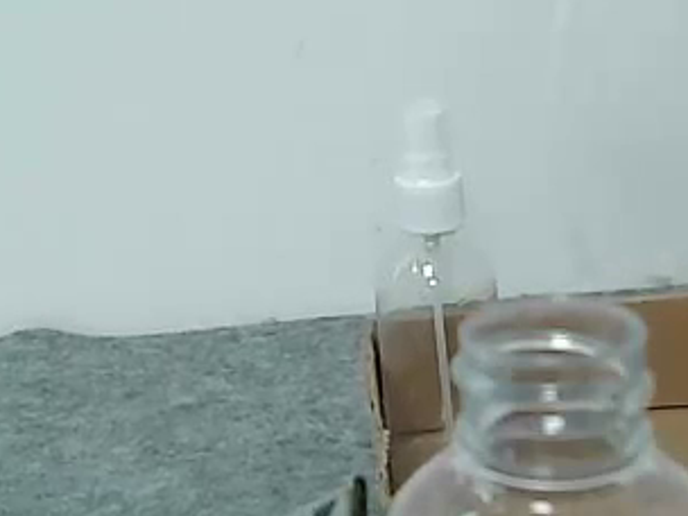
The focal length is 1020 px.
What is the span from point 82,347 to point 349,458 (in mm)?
192

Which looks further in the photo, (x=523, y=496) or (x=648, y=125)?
(x=648, y=125)

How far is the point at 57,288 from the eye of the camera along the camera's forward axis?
2.001ft

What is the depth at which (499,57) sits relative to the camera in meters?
0.543

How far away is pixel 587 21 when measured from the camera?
1.748ft

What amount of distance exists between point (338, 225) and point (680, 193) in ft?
0.653

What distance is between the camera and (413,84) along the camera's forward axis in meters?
0.553

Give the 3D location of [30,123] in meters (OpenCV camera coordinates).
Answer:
(-0.163, -0.070, 0.571)

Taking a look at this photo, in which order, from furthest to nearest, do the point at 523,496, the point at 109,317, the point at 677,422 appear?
the point at 109,317 → the point at 677,422 → the point at 523,496

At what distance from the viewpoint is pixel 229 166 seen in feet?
1.889

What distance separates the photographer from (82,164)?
579 mm

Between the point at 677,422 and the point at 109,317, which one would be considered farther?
the point at 109,317

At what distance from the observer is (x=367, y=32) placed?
0.543 m

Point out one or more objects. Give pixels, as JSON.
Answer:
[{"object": "bottle", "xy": [551, 390]}]

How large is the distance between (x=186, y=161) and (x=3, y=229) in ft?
0.369

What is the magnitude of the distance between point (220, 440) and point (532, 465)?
1.342 ft

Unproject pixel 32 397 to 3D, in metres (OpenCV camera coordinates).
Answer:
(-0.164, 0.075, 0.564)

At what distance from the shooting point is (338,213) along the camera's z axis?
0.589 metres
